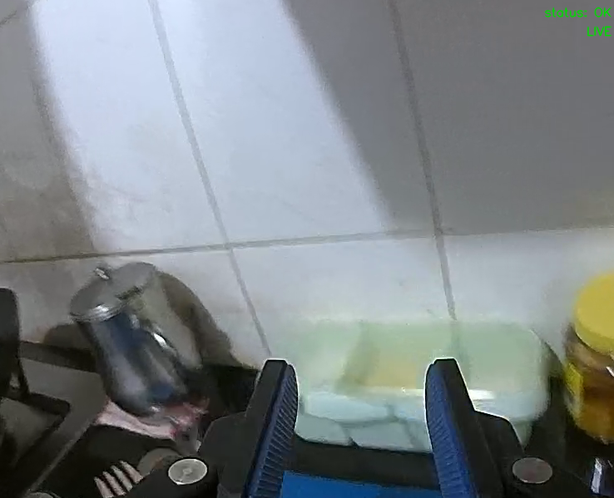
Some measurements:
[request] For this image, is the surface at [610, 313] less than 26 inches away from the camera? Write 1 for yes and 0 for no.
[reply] 1
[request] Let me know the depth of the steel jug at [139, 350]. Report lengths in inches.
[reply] about 17.9 inches
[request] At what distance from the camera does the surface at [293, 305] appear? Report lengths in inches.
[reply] about 19.0 inches
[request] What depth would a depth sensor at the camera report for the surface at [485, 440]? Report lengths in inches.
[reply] about 3.4 inches
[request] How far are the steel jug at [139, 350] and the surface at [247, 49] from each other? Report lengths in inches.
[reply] about 11.1 inches
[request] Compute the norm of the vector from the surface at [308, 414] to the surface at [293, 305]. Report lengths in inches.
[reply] about 4.8 inches
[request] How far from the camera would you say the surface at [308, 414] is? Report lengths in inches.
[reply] about 15.3 inches
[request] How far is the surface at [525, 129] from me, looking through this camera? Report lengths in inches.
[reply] about 12.7 inches
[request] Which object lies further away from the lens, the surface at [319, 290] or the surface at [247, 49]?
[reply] the surface at [319, 290]
